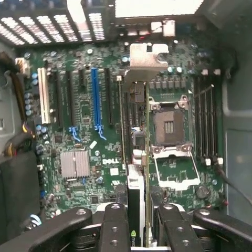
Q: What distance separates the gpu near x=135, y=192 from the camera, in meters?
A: 0.132 meters
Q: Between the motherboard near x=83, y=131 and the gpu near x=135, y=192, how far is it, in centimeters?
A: 21.9 centimeters
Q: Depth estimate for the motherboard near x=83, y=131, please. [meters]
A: 0.336 meters
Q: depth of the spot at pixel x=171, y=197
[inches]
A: 13.7 inches
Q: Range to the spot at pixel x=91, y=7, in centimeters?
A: 22.7 centimeters
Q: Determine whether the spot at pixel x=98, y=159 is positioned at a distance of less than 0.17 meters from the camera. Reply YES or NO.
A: NO
